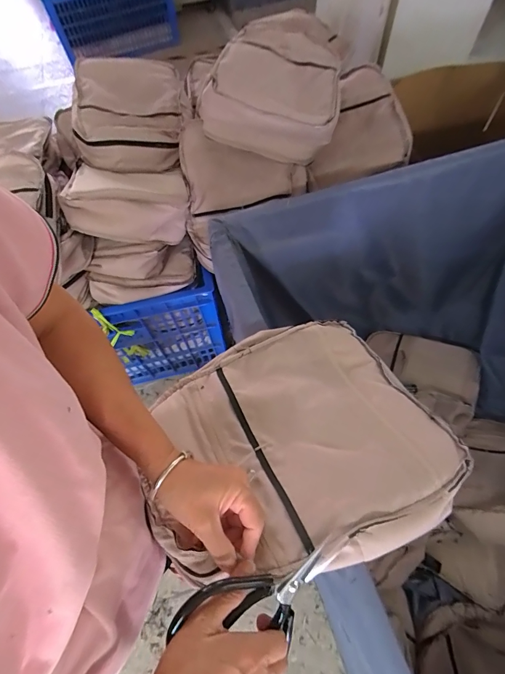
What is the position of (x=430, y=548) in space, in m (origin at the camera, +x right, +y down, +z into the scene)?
(0.478, 0.569, 0.947)

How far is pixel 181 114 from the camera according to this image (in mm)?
972

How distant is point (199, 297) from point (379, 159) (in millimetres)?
573

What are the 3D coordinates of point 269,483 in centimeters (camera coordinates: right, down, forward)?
(2.0, 17.1, 41.1)

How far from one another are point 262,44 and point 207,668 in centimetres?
115.0

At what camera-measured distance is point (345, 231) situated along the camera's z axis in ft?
2.627

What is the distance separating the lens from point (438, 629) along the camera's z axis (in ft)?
2.861

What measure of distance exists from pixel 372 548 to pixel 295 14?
4.722 feet

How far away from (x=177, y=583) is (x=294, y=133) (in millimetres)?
1237

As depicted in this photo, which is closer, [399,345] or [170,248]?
[170,248]

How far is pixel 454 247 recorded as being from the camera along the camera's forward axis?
98.5cm

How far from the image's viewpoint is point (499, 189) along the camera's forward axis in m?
0.870

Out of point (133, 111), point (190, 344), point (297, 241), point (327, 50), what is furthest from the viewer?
point (190, 344)

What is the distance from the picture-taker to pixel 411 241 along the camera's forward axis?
946mm

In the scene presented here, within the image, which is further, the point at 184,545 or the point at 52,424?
the point at 184,545

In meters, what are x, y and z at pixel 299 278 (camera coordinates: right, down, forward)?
(0.114, -0.141, 0.856)

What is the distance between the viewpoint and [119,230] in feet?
2.850

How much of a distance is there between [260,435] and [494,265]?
103.8 cm

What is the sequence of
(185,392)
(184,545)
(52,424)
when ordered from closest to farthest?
(52,424) < (184,545) < (185,392)

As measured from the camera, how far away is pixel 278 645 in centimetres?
31.9

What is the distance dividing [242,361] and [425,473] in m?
0.265

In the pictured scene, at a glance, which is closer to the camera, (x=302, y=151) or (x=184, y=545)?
(x=184, y=545)

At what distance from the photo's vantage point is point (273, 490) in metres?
0.406
